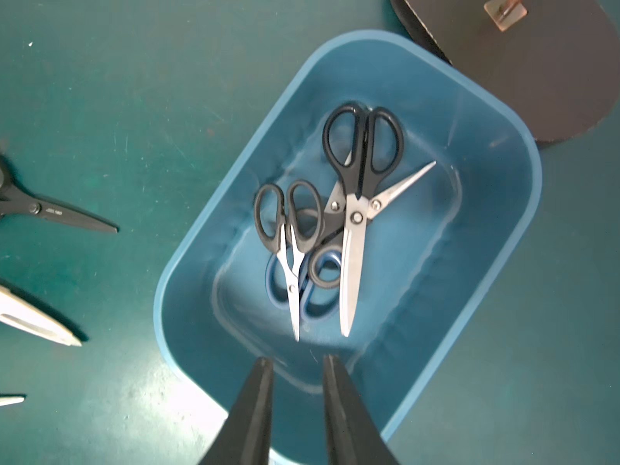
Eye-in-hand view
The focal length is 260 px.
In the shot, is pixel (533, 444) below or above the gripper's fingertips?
below
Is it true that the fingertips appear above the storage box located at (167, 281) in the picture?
no
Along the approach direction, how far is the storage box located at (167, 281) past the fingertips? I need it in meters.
0.073
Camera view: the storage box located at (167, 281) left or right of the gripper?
left
